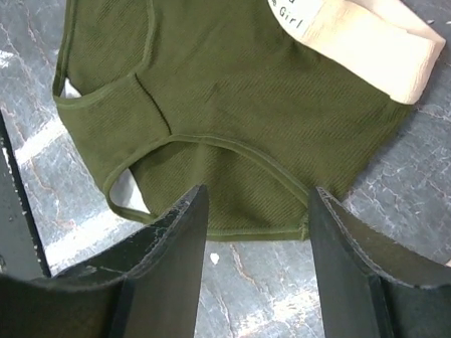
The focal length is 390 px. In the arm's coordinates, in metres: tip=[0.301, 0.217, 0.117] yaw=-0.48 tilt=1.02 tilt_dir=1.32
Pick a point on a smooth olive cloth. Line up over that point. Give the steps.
Smooth olive cloth: at (199, 90)
Going straight down, the gripper lands at: (317, 194)
Gap right in the picture ≈ -0.085 m
Gap up in the picture ≈ 0.074 m
Picture right, in the arm's axes = (cos(yaw), sin(yaw)) = (cos(-0.48), sin(-0.48)) = (0.887, -0.462)
Picture up, in the arm's axes = (-sin(yaw), cos(yaw)) = (0.462, 0.887)
Move = gap right × picture right + gap up × picture up = -0.085 × (0.887, -0.462) + 0.074 × (0.462, 0.887) = (-0.041, 0.105) m
Goal = tip + move = (0.301, 0.217) + (-0.041, 0.105) = (0.260, 0.322) m
Distance to move = √((-0.041)² + 0.105²) = 0.113 m
Lined up before the move (within 0.02 m)? 0.113 ≥ 0.02, so no
